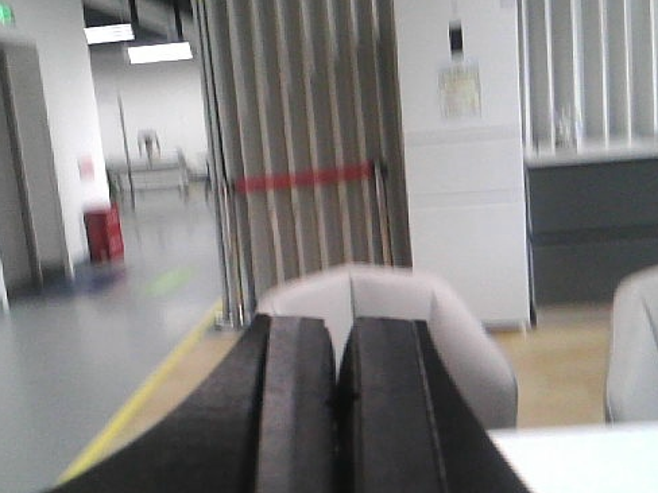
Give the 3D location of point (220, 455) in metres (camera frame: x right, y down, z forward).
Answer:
(-0.012, 0.024, 0.077)

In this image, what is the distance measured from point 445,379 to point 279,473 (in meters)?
0.031

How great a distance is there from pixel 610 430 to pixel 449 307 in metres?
0.345

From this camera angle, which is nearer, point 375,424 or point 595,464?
point 375,424

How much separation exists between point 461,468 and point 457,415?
0.011 metres

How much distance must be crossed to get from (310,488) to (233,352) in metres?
0.030

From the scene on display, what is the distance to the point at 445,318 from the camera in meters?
1.165

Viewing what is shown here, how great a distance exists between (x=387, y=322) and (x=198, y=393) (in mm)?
37

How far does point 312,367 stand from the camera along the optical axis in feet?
0.328

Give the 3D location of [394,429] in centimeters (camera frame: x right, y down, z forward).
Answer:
(0.8, 2.3, 8.5)

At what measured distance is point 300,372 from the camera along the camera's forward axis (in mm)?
98

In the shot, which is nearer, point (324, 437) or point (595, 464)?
point (324, 437)

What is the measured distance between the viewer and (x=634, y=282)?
110.7 cm

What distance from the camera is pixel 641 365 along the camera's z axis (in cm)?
102.6

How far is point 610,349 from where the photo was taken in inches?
41.34

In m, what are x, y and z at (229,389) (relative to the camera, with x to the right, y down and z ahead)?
(-0.013, 0.019, 0.090)

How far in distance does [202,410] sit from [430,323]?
1113 mm

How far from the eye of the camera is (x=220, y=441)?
0.260ft

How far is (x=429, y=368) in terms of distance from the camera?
100 mm

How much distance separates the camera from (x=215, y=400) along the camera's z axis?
8.8 cm
